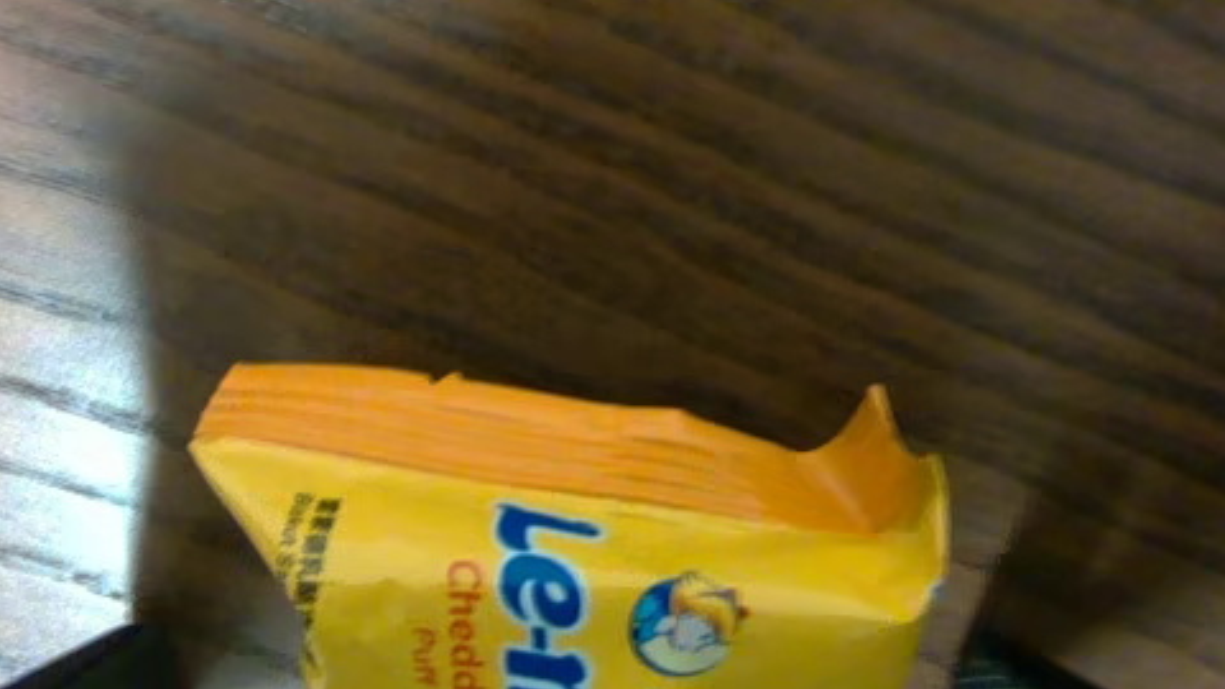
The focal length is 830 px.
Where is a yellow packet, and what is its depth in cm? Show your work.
Location: (611, 588)
Edges: (297, 603), (927, 603)
Span in pixels = 927 − 297 = 630 px
True span ≈ 5.1 cm
Depth = focal length × true span / span in pixels = 830 × 5.1 / 630 = 6.7 cm
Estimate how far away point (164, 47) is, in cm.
6.9
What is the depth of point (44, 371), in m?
0.081
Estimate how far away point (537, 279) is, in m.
0.077
